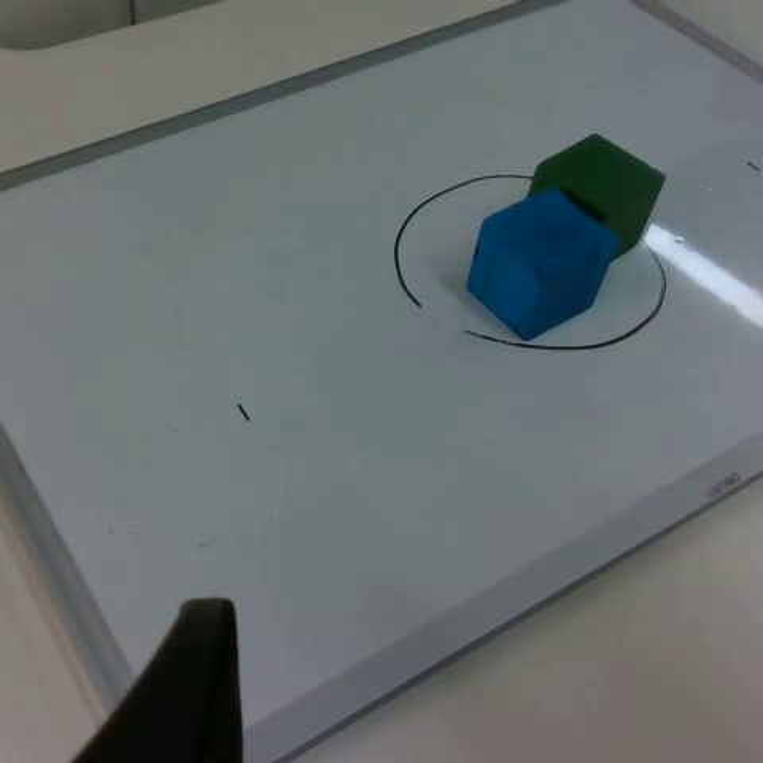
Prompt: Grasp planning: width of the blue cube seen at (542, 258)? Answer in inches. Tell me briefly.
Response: Something like 2.9in.

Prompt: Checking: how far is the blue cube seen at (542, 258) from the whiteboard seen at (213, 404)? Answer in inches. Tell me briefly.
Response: Around 7.0in, point to point.

